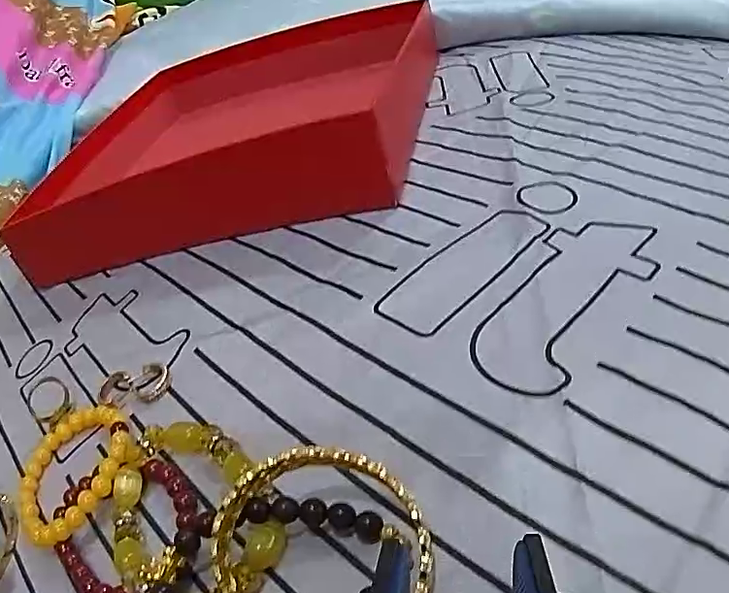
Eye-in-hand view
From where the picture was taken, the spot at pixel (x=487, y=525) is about 5.8 inches away.
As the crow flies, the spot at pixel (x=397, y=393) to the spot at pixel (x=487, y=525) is 2.3 inches.
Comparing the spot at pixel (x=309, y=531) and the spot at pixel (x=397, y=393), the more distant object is the spot at pixel (x=397, y=393).
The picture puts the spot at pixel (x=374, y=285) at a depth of 9.3 inches.
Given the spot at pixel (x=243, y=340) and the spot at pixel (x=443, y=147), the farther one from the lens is the spot at pixel (x=443, y=147).
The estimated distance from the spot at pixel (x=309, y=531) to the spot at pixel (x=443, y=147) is 8.6 inches.
